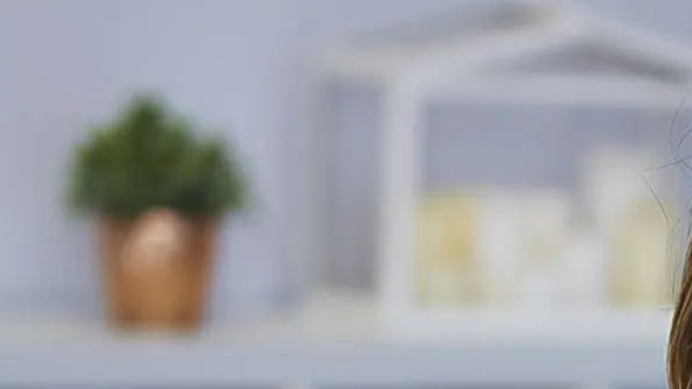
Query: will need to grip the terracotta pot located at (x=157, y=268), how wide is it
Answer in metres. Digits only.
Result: 0.10
